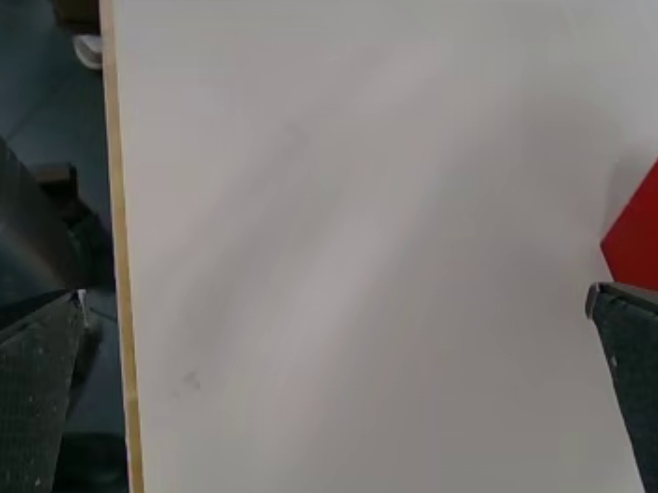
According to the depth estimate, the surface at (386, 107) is 0.223 meters from the camera.
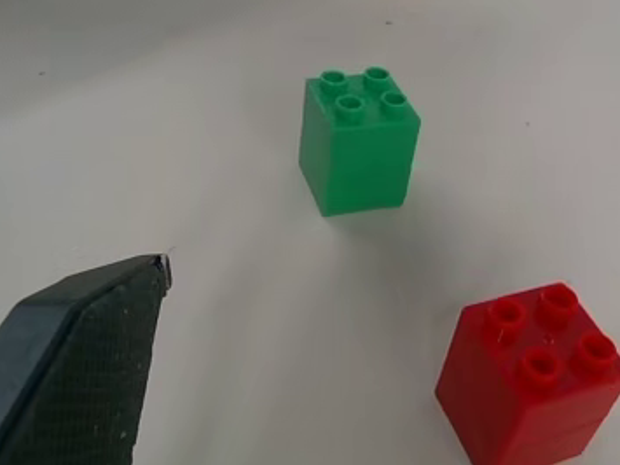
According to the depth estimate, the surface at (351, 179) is 0.230 meters from the camera.
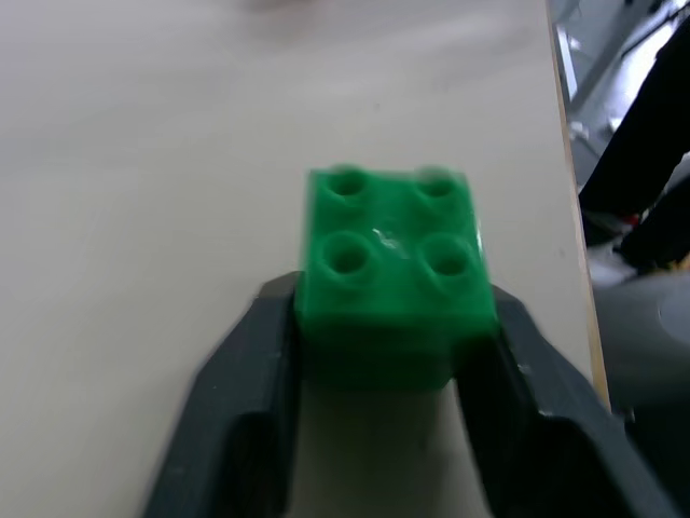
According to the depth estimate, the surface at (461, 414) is 0.080 meters from the camera.
